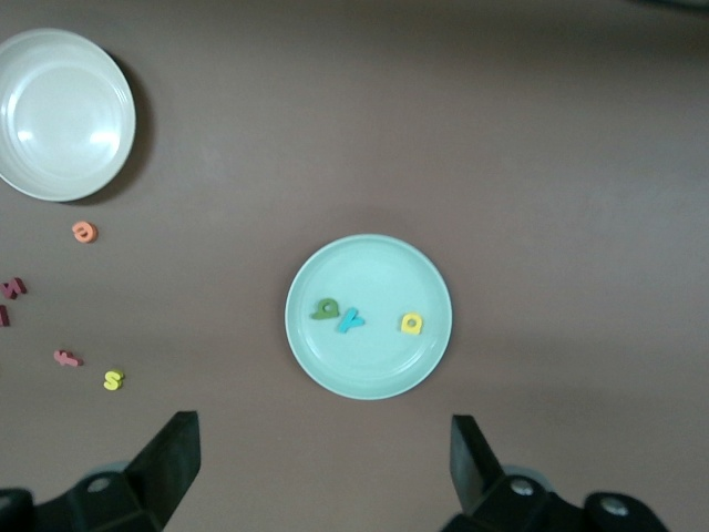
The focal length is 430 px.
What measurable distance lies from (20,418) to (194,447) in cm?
59.7

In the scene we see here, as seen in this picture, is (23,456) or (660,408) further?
(23,456)

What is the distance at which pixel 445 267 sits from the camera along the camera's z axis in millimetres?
528

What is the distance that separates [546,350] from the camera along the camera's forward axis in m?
0.53

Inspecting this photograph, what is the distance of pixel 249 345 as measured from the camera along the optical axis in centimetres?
54.7

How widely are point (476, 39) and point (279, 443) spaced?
0.56m

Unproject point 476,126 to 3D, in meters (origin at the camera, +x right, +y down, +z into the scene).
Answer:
(0.144, -0.169, 0.514)

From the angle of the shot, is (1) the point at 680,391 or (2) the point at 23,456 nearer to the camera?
(1) the point at 680,391

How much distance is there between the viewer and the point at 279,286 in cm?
53.9

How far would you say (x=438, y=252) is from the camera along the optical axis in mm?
527

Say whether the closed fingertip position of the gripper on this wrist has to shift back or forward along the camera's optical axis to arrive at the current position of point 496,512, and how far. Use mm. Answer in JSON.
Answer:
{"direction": "back", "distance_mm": 69}

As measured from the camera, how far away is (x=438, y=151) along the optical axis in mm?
518

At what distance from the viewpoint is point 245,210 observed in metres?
0.53

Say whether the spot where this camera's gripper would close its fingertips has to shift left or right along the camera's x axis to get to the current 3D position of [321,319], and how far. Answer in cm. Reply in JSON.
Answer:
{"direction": "left", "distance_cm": 3.3}

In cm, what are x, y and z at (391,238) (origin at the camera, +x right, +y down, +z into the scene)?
(4.0, -3.4, 50.2)

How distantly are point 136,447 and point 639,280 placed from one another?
678 mm

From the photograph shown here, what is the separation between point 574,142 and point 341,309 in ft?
1.13

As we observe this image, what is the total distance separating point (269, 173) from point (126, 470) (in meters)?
0.45

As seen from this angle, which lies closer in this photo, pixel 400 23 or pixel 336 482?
pixel 400 23

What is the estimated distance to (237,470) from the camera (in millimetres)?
561

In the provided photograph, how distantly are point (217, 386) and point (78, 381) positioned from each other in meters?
0.19

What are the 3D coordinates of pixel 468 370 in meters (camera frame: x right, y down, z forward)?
(0.139, 0.129, 0.536)

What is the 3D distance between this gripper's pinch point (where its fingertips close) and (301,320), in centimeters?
36.8

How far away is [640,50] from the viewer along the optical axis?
1.640 ft

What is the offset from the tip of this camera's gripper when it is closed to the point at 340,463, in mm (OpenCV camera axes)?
(-11, 194, 390)
